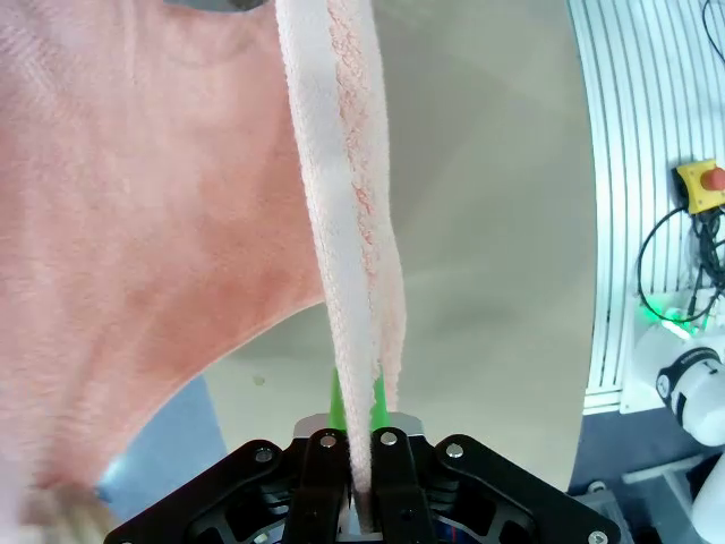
The depth of the spot at (548, 470) is 58.0 cm.
The z-distance from the camera to the spot at (540, 320) is 51.8 cm.
The distance from the camera to the spot at (297, 329) comes out to 58.2 cm.
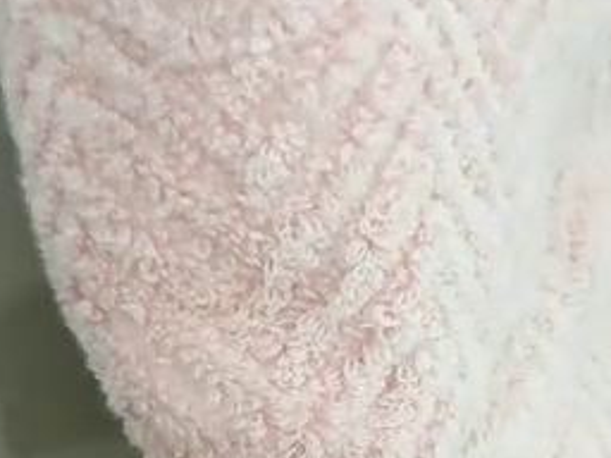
The depth of the towel at (347, 280) is 11.3 cm.
The z-distance from the camera to the spot at (437, 220) is 11.8 cm.
The distance from the camera to the spot at (32, 342) comes out to 17.2 cm.
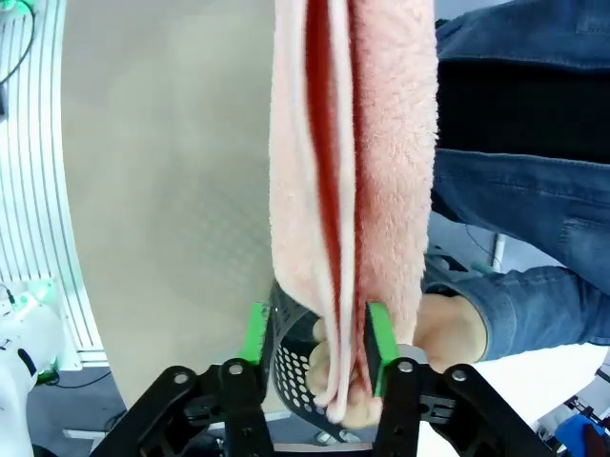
The depth of the spot at (97, 393) is 168.9 cm.
The z-distance from the camera to the spot at (434, 251) is 167.7 cm.
The distance from the camera to the spot at (592, 353) comes out to 108.1 cm.
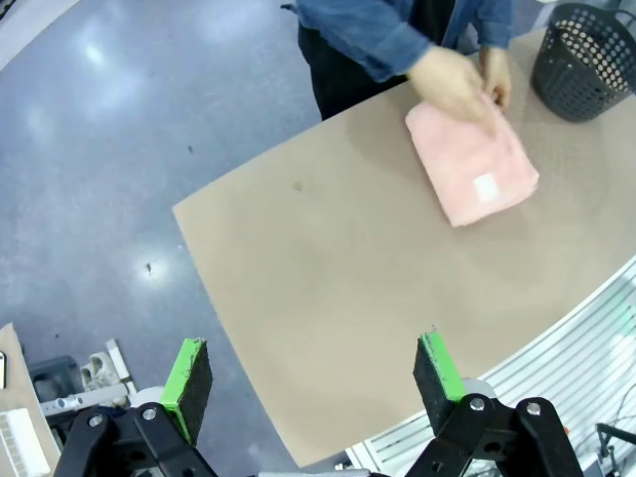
The depth of the towel at (470, 169) is 62.3 cm.
The z-distance from the camera to the spot at (460, 195) is 63.5 cm.
The distance from the camera to the spot at (228, 7) comes out to 194.4 cm.
